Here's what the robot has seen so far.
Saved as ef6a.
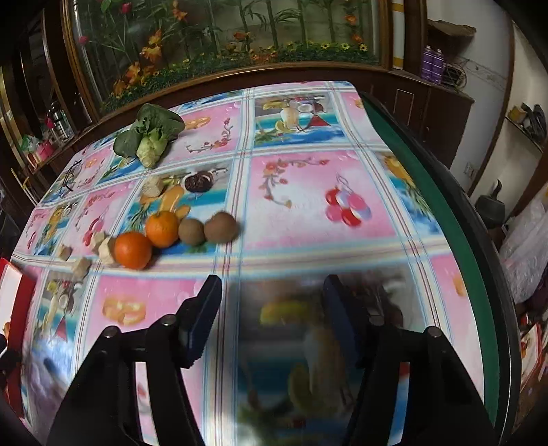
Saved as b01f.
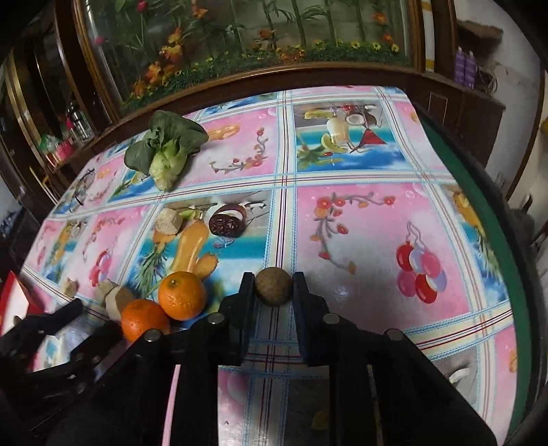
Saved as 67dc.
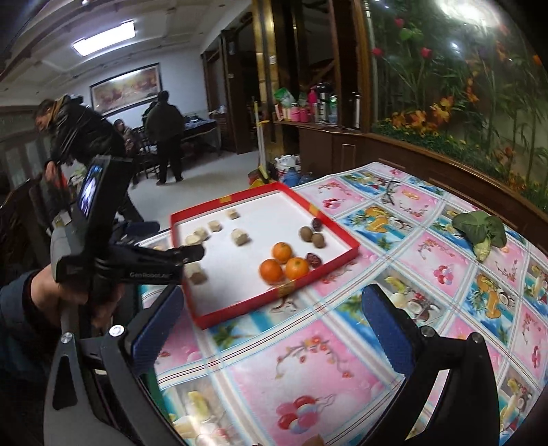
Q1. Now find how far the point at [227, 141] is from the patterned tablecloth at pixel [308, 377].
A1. The patterned tablecloth at pixel [308, 377] and the point at [227, 141] sit about 158.8 in from each other.

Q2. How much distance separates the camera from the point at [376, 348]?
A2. From where the picture was taken, the point at [376, 348] is about 7.3 in away.

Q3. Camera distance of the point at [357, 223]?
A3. The photo places the point at [357, 223] at a depth of 15.1 in.

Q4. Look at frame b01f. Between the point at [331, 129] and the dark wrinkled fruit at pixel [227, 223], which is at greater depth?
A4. Of the point at [331, 129] and the dark wrinkled fruit at pixel [227, 223], the camera is farther from the point at [331, 129].

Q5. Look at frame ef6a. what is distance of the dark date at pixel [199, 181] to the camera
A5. Looking through the camera, the dark date at pixel [199, 181] is about 7.5 in away.

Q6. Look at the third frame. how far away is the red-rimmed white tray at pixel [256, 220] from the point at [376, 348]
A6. Going straight from the point at [376, 348] to the red-rimmed white tray at pixel [256, 220] covers 11.6 in.

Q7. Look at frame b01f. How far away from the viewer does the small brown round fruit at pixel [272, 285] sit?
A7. The scene depth at the small brown round fruit at pixel [272, 285] is 4.3 in.

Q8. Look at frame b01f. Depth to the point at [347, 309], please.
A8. The point at [347, 309] sits 4.2 in from the camera.

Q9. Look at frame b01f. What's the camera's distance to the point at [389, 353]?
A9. Looking through the camera, the point at [389, 353] is about 2.1 in away.

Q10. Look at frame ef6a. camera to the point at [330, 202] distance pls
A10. The point at [330, 202] lies at roughly 6.7 in from the camera.

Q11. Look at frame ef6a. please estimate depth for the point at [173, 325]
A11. The estimated depth of the point at [173, 325] from the camera is 2.8 in.

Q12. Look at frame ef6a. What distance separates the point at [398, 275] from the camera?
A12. The camera is separated from the point at [398, 275] by 4.8 in.

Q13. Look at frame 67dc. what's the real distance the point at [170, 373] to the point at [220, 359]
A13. A straight line from the point at [170, 373] to the point at [220, 359] would be 2.5 in long.

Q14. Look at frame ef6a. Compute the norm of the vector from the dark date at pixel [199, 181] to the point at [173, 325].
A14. A straight line from the dark date at pixel [199, 181] to the point at [173, 325] would be 5.8 in long.

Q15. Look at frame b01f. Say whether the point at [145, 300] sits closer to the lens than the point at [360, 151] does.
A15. Yep

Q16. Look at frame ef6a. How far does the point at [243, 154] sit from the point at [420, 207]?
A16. The distance separating the point at [420, 207] and the point at [243, 154] is roughly 7.7 in.

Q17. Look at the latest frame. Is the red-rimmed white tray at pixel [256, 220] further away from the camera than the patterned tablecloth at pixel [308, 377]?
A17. Yep

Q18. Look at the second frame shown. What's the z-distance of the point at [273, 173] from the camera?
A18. The camera sees the point at [273, 173] at a depth of 7.8 in.

